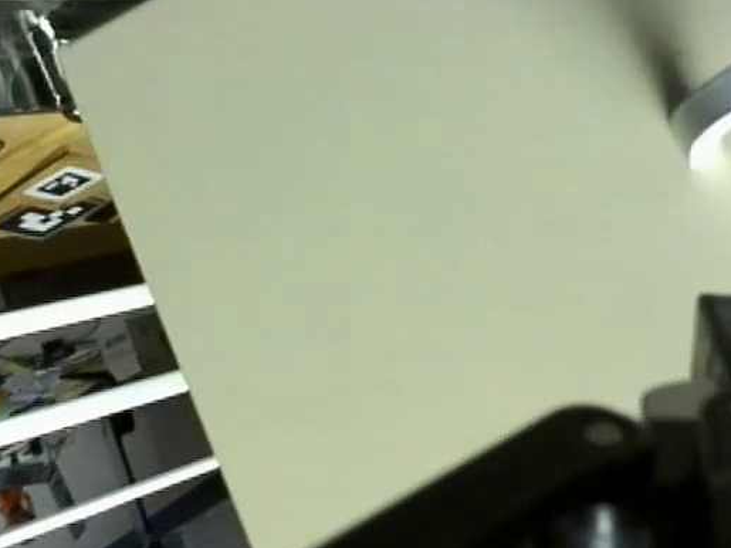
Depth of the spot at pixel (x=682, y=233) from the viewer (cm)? approx. 21.5 centimetres
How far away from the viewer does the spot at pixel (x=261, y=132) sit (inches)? approx. 9.6 inches
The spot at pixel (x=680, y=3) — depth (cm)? approx. 21.3 centimetres
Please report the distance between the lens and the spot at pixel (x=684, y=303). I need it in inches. approx. 8.5 inches
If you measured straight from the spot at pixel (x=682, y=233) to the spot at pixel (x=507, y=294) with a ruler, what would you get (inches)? approx. 1.6 inches
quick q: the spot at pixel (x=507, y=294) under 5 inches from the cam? no
